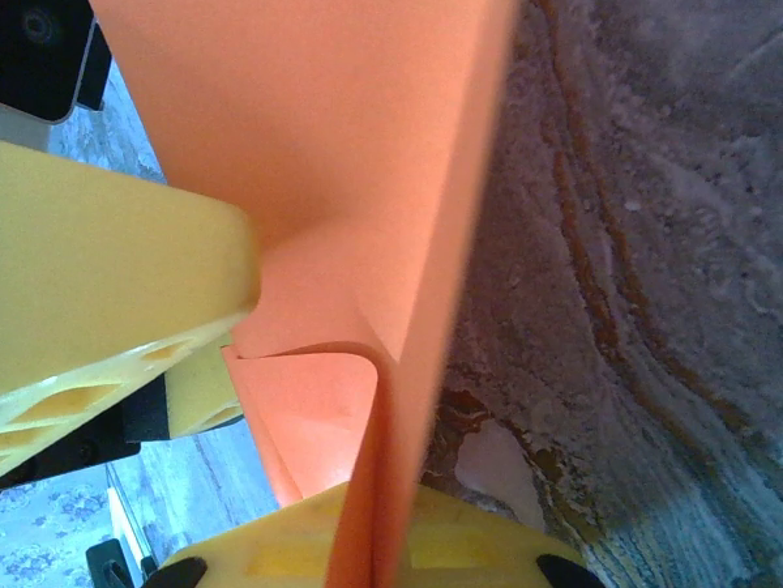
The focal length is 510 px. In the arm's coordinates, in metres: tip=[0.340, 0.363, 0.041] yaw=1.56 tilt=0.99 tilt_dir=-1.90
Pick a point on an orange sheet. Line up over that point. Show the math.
Orange sheet: pixel (332, 115)
Going straight down, the gripper lands at: (454, 469)
Offset right in the image ≈ -0.021 m
Offset up in the image ≈ 0.072 m
Image right, in the arm's axes = (cos(yaw), sin(yaw)) = (cos(1.56), sin(1.56)) = (0.011, 1.000)
Image up, in the arm's axes = (-sin(yaw), cos(yaw)) = (-1.000, 0.011)
Move = offset right * image right + offset up * image up = -0.021 * (0.011, 1.000) + 0.072 * (-1.000, 0.011) = (-0.072, -0.020) m
Goal = tip + move = (0.340, 0.363) + (-0.072, -0.020) = (0.268, 0.343) m
Length of the move = sqrt((-0.072)^2 + (-0.020)^2) = 0.075 m
Lined up already (within 0.02 m)? 0.075 >= 0.02, so no
